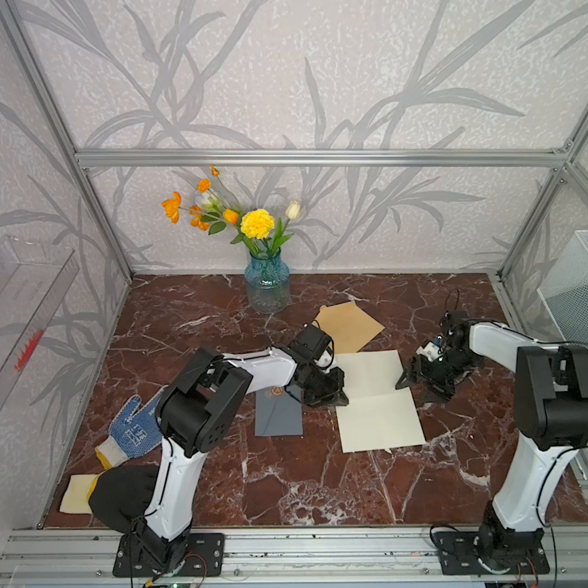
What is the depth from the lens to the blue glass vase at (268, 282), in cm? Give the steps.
Real size ≈ 12.0 cm
Edge pixels: (245, 283), (290, 280)
Size in the image = √((290 - 245)² + (283 - 280)²) = 45 px
Focal length ≈ 400 px
Distance = focal length · real size / size in the image = 400 · 12.0 / 45 = 106.7 cm
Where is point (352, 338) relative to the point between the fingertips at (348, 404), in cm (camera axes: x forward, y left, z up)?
12.9, -2.6, 14.6
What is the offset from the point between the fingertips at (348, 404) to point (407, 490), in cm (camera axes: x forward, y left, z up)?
-11.6, -10.9, -15.2
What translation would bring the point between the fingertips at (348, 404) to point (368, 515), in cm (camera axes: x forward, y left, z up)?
-14.5, -2.3, -18.9
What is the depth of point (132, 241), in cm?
117.9
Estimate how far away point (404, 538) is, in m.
0.781
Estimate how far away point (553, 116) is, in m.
0.908
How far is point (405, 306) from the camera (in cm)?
115.4
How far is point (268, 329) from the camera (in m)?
1.097
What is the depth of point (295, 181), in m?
1.043
